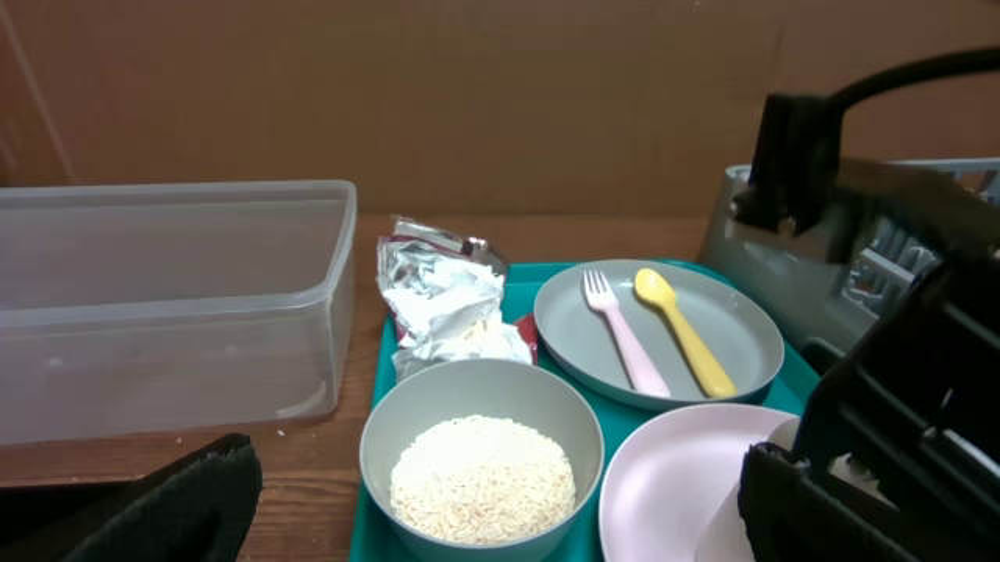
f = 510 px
Please provide the camera-relative position of the foil wrapper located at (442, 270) as an (x, y, z) triple in meters, using the convention x right, y up, z forward.
Answer:
(-0.046, 0.009, 0.388)
